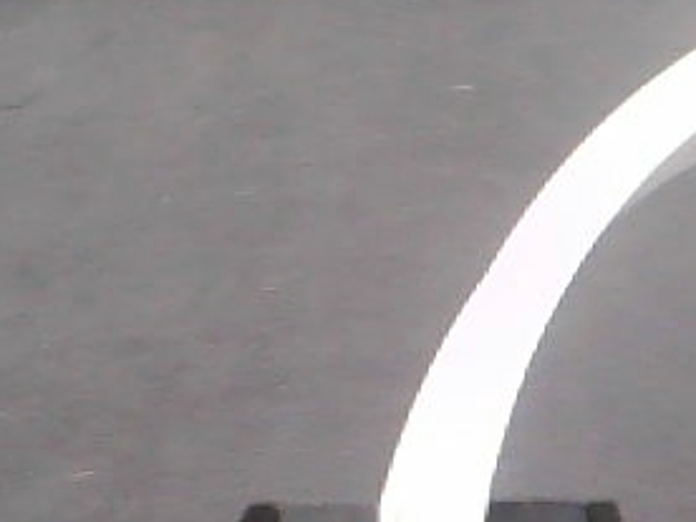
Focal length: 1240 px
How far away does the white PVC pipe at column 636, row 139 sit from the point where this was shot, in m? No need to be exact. Maybe 0.12 metres.
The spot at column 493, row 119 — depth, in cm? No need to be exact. 64 centimetres.
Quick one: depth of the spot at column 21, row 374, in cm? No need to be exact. Roughly 51 centimetres from the viewpoint.
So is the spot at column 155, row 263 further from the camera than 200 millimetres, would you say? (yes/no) yes
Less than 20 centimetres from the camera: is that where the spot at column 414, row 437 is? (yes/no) yes
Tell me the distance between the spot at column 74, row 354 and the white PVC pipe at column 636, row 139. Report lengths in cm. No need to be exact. I'd say 43 centimetres.
